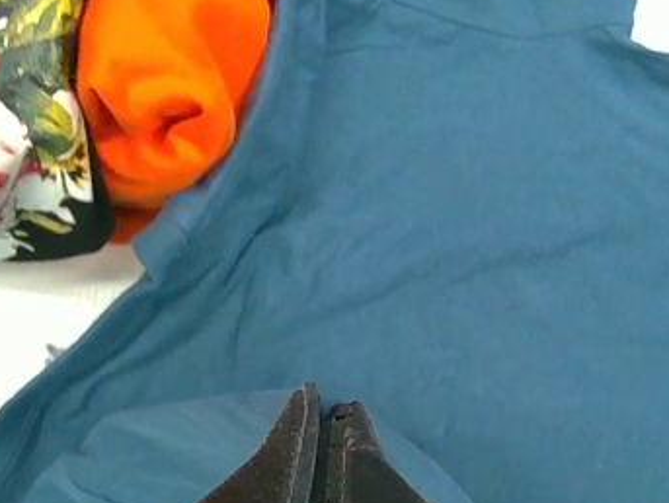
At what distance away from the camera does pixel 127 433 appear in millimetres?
320

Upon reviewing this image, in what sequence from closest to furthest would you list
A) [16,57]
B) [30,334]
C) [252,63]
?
[16,57]
[252,63]
[30,334]

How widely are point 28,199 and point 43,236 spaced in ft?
0.07

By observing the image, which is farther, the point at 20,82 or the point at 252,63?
the point at 252,63

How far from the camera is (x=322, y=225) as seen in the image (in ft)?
1.24

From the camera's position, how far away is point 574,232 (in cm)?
39.8

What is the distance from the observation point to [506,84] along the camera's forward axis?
40.8 centimetres

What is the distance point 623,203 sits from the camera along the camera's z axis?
0.41 meters

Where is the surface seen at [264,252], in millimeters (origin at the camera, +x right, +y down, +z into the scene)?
(-33, 1, 369)

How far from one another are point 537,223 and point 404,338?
0.308ft

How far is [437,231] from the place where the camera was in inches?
15.24

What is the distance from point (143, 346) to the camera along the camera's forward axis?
1.153ft

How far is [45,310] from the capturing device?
1.152ft

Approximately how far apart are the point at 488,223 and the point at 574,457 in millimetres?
127

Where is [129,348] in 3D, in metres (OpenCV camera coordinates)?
(-0.093, 0.044, 0.349)

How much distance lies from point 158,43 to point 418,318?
0.614 ft

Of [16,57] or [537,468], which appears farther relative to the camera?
[537,468]

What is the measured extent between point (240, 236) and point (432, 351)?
0.11 m

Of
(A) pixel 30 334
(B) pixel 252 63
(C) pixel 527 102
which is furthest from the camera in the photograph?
(C) pixel 527 102

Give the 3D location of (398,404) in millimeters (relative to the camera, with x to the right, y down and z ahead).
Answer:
(32, 75, 366)

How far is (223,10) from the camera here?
0.28 meters

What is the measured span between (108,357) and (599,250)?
0.25 m

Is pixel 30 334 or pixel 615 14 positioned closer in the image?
pixel 30 334
